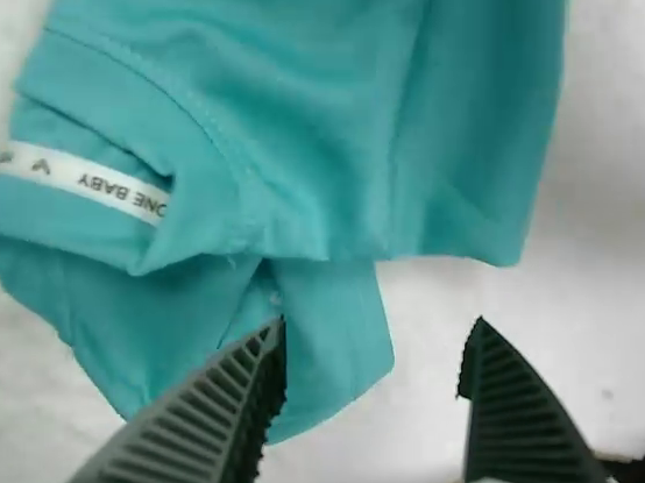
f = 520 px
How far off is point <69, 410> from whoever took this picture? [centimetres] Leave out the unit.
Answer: 22.8
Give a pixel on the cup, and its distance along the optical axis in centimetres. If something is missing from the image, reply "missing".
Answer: missing
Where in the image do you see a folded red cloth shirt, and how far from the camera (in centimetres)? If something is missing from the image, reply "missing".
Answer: missing
